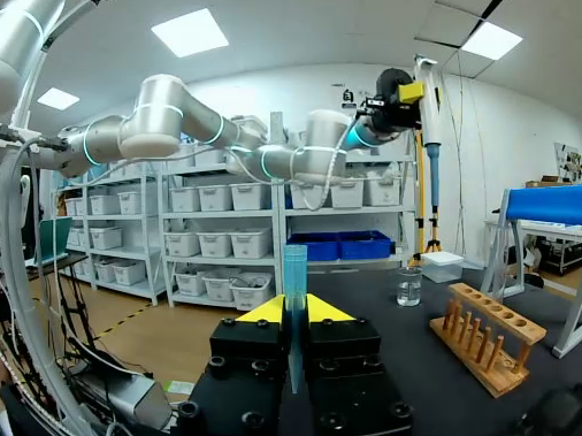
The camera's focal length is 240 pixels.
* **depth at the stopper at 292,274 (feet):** 0.4
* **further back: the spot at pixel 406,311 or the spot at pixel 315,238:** spot at pixel 315,238
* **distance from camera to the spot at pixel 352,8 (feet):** 4.7
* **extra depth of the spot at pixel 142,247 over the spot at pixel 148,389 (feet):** 6.7
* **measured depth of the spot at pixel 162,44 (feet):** 5.6
